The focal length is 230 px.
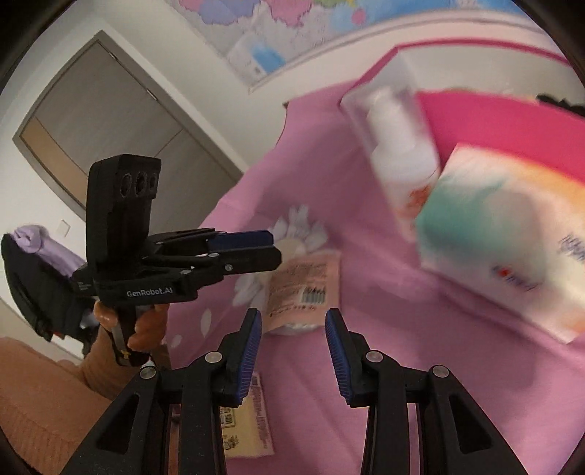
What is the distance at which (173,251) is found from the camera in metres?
0.189

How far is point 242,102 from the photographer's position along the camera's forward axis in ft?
2.262

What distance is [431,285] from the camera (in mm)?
130

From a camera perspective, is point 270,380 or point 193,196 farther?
point 193,196

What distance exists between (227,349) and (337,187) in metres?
0.217

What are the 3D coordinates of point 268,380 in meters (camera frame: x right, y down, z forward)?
(-0.021, 0.101, 0.164)

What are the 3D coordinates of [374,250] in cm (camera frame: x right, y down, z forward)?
(6.5, -0.6, 17.4)

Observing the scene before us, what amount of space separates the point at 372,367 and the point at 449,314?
8.1cm

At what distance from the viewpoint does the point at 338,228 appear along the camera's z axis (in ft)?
0.683

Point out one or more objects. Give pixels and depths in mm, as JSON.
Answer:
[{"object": "peach packet", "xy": [307, 288], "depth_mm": 180}]

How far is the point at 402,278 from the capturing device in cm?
14.8

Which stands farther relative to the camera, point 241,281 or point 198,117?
point 198,117

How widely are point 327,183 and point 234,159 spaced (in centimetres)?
126.9

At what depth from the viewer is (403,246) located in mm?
160

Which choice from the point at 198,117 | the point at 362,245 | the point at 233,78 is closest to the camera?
the point at 362,245

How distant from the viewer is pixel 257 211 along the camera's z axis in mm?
331

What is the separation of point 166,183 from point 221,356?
4.591 feet

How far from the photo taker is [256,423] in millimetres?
128
